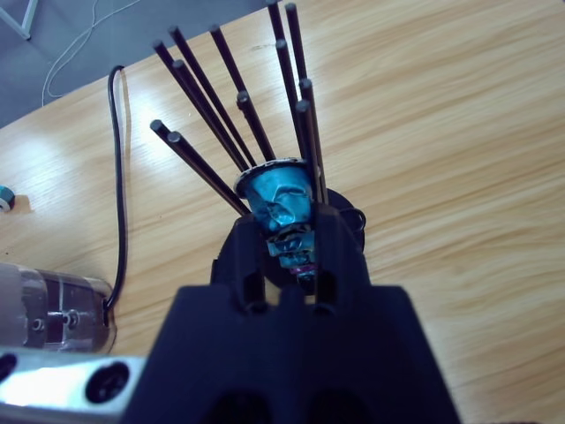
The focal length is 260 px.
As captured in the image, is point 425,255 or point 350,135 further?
point 350,135

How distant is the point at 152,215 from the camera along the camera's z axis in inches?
12.09

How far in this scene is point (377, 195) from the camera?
0.265 meters

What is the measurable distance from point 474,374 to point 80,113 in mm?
572

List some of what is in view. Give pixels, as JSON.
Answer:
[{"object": "blue capsule", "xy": [278, 197]}, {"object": "rack", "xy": [252, 122]}]

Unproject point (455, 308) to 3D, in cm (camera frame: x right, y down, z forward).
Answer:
(14.0, 7.2, 22.2)

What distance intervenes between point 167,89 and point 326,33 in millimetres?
230

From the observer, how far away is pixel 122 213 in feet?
1.017

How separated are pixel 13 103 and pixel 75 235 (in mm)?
2352

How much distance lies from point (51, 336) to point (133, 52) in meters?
2.028

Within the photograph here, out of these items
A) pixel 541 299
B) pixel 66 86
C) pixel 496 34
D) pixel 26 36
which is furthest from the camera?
pixel 26 36

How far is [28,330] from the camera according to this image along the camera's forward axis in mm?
190

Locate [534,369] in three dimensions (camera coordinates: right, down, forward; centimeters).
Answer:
(19.2, 11.4, 19.8)

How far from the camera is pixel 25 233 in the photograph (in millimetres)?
337

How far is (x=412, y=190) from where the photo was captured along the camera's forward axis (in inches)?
10.22

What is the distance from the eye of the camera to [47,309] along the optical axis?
211 mm

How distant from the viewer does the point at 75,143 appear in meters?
0.370

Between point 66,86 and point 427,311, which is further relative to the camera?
point 66,86
